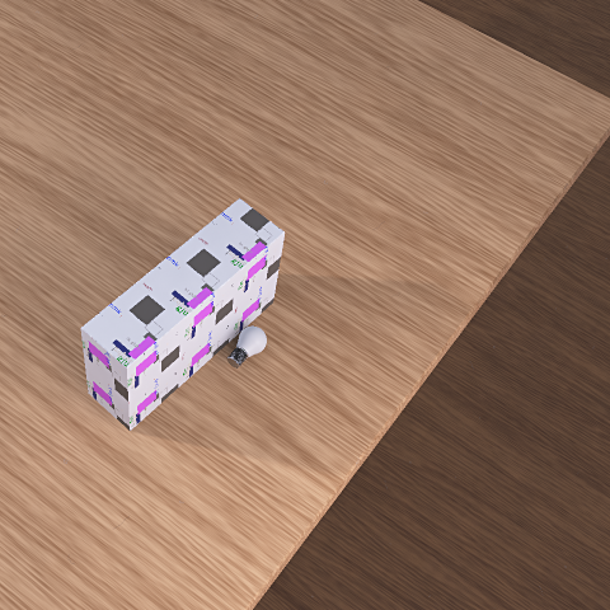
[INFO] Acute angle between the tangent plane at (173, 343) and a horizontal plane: 90°
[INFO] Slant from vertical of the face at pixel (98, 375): 0°
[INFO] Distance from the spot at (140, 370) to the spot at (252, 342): 5.3 inches
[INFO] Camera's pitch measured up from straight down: 34°
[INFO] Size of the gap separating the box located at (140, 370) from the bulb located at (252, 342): 0.2 inches
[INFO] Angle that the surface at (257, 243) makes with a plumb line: 89°
